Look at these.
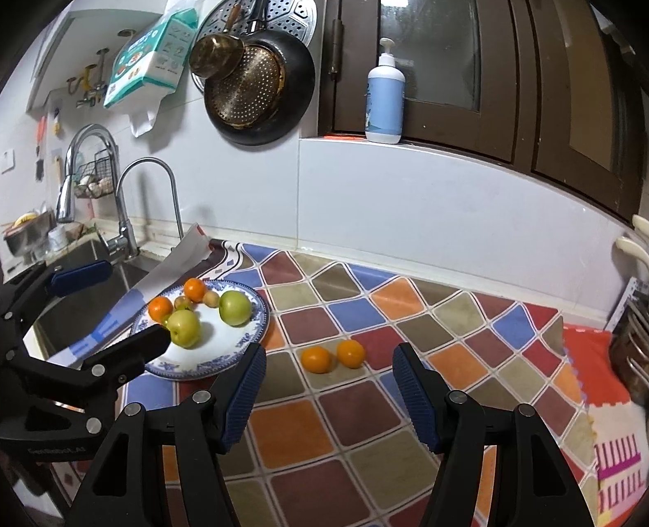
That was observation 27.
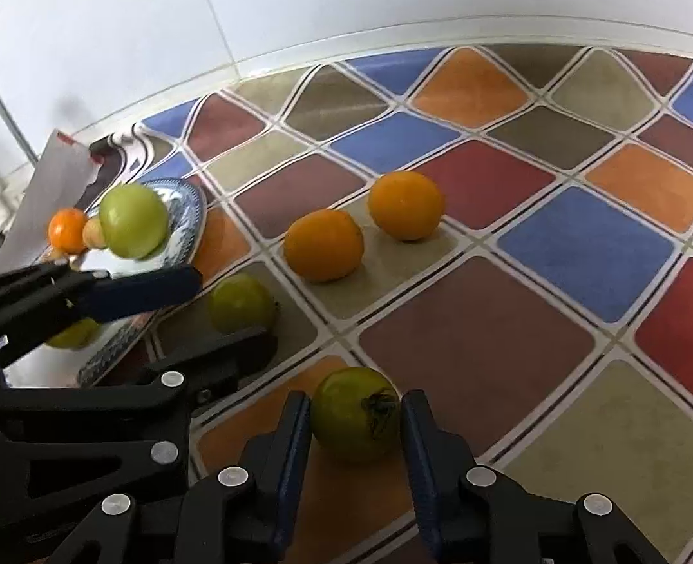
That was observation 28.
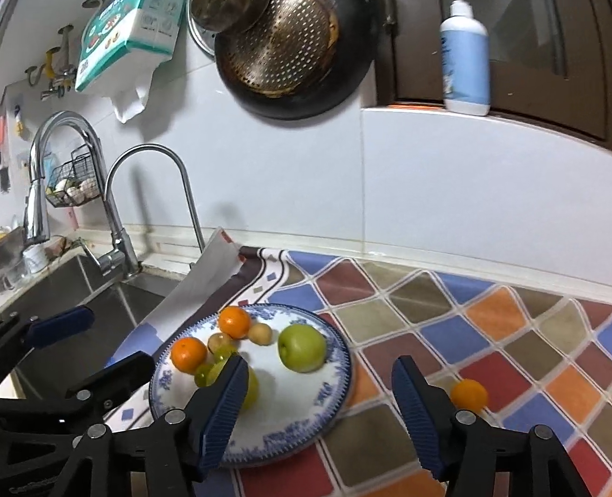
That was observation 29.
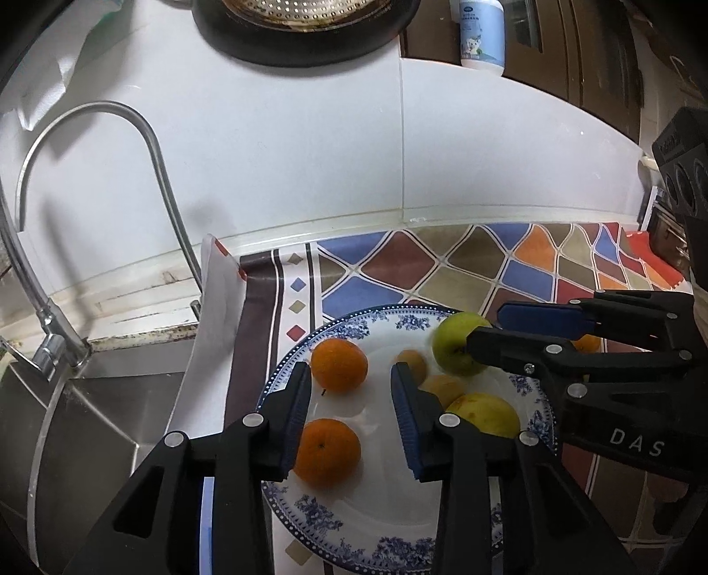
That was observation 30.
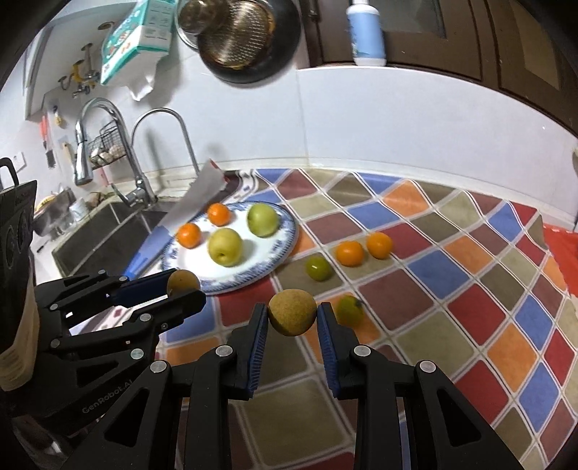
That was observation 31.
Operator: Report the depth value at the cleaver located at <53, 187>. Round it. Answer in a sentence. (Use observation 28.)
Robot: The depth is 33 cm.
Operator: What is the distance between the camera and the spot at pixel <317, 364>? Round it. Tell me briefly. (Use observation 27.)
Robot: 27 cm or so.
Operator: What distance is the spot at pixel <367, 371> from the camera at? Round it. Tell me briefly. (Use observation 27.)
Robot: Close to 28 cm.
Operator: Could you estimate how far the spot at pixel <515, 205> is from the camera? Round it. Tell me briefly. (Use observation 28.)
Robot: Approximately 18 cm.
